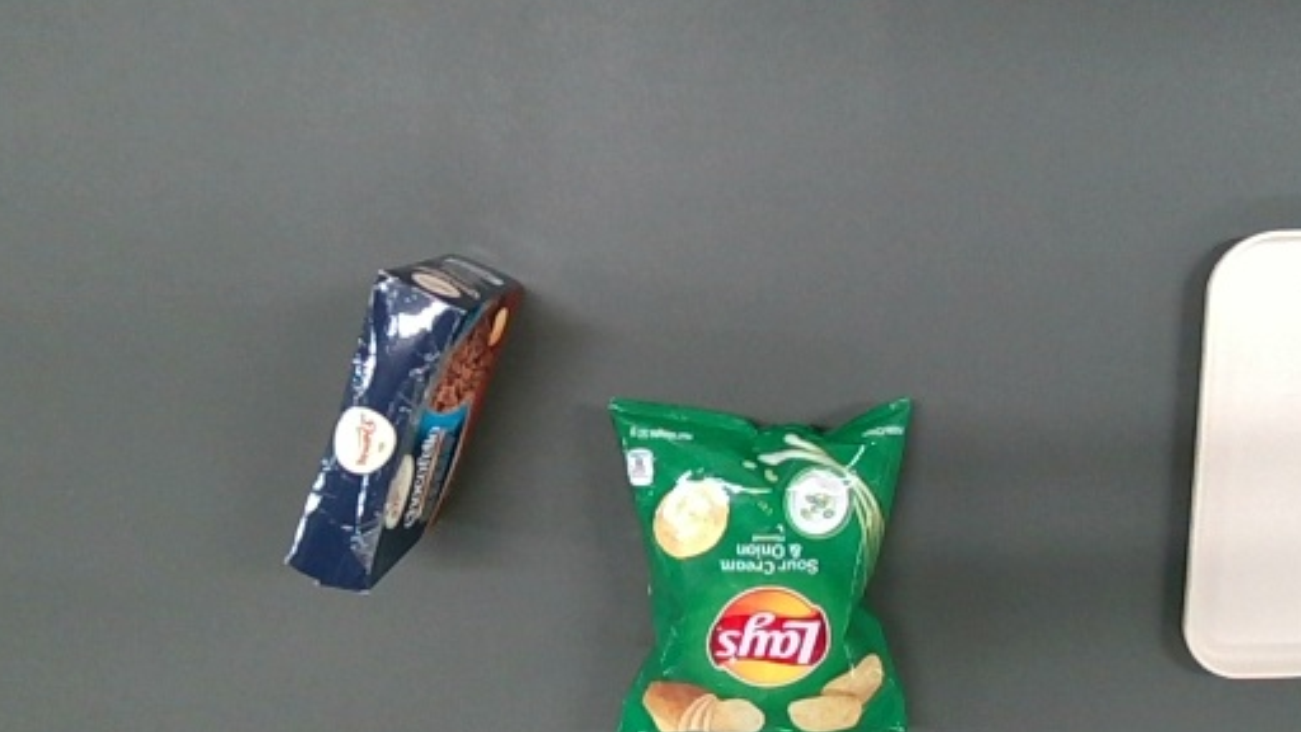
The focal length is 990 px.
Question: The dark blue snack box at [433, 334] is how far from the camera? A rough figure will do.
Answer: Roughly 0.45 metres

